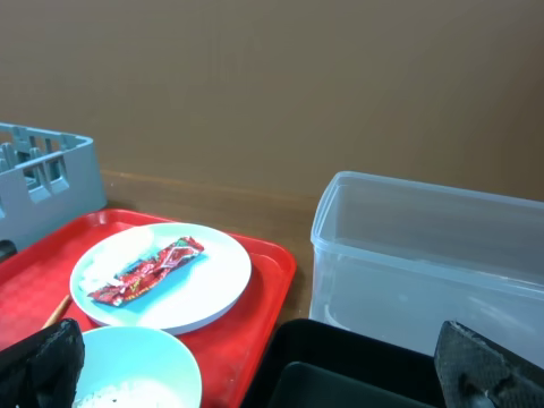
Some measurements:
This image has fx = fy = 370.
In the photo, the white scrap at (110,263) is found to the left of the gripper.
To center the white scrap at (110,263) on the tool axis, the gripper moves 166 mm to the left and 158 mm down.
